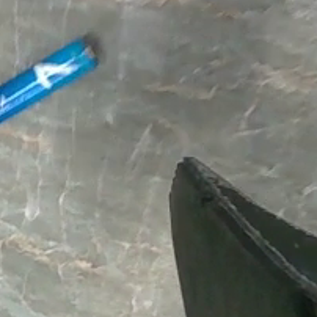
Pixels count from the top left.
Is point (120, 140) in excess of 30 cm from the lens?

Nope.

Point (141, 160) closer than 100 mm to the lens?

Nope.

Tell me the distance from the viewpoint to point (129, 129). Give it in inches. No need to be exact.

8 in.

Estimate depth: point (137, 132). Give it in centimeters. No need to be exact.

Approximately 21 cm.

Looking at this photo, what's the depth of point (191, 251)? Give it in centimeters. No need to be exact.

Estimated at 13 cm.

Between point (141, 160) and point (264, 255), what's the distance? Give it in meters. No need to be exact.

I'd say 0.12 m.

